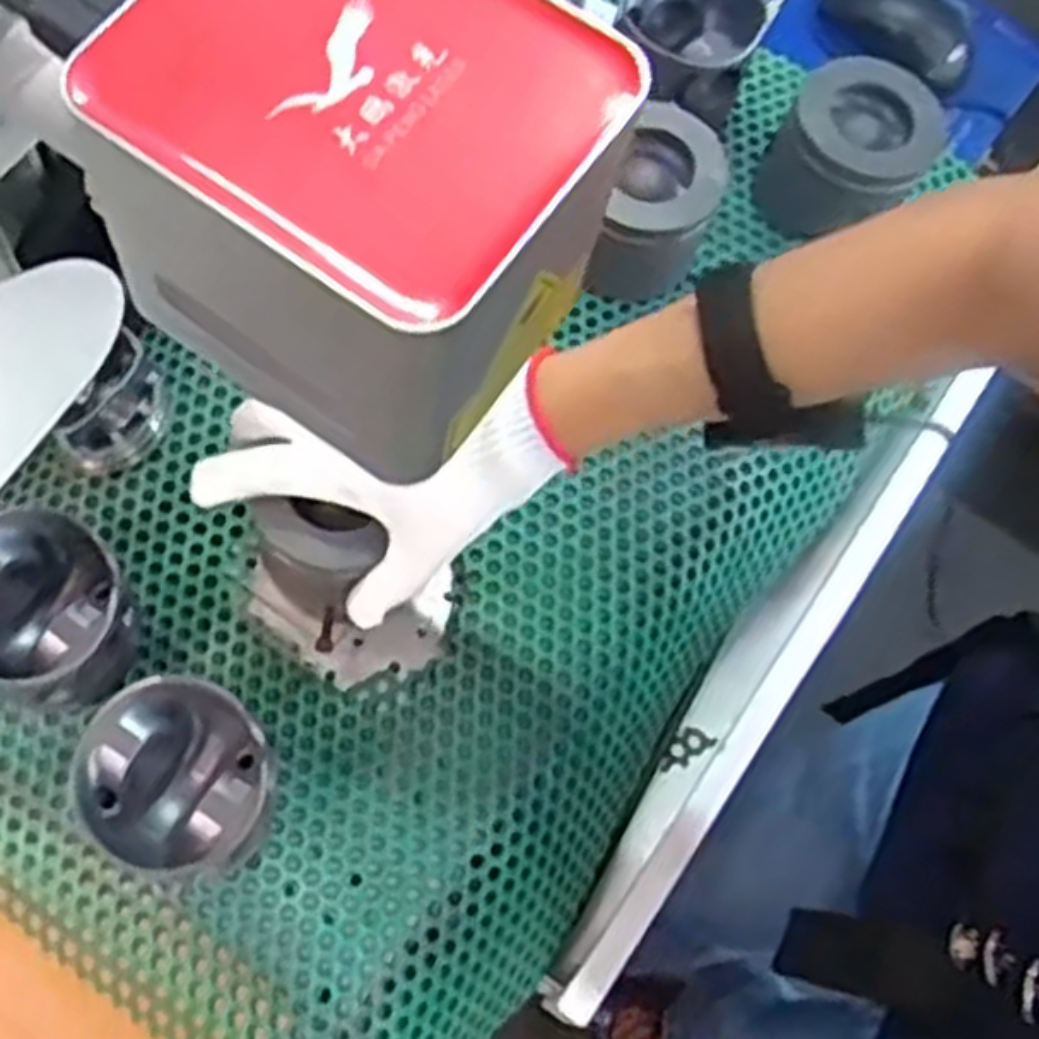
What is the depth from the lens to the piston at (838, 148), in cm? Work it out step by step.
Edges: (895, 65), (799, 240)
Real size parallel to the image plane ≈ 12.4 cm
Size in the image = √((895 - 799)² + (240 - 65)²) = 200 px
Focal length ≈ 1200 px
Depth = focal length × real size / size in the image = 1200 × 12.4 / 200 = 74.4 cm
